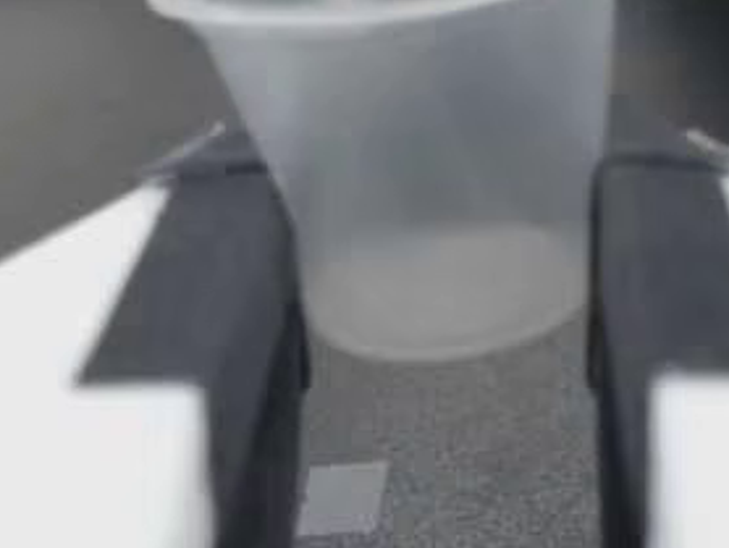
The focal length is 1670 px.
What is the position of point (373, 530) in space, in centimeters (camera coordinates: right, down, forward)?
(0.2, 5.6, 36.9)

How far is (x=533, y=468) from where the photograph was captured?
0.373 meters

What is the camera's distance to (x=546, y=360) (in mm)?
402

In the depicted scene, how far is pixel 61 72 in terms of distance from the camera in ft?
1.940

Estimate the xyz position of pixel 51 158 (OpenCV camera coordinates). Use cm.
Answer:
(-10.1, -3.7, 54.1)

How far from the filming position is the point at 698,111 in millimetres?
478

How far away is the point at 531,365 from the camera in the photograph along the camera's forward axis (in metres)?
0.402

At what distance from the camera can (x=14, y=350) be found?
0.078 metres

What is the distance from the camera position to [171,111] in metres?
0.549

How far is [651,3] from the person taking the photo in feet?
1.767

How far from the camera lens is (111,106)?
1.837 ft

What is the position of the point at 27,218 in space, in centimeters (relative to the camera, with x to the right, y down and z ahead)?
(-10.2, -1.7, 51.3)

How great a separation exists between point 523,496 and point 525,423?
0.024 m
